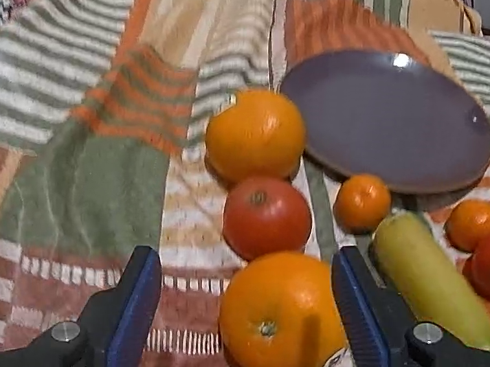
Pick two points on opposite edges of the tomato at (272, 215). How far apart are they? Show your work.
Real size ≈ 4.9 cm
Edges: (222, 226), (309, 208)
Apparent size = sqrt((309 - 222)^2 + (226 - 208)^2) = 89 px
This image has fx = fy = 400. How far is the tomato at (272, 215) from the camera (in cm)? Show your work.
Distance from the camera = focal length * real size / apparent size = 400 * 4.9 / 89 = 22.0 cm
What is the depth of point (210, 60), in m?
0.369
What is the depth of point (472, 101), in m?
0.339
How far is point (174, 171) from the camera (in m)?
0.265
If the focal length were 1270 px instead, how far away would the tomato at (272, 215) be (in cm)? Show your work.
Distance from the camera = focal length * real size / apparent size = 1270 * 4.9 / 89 = 69.9 cm
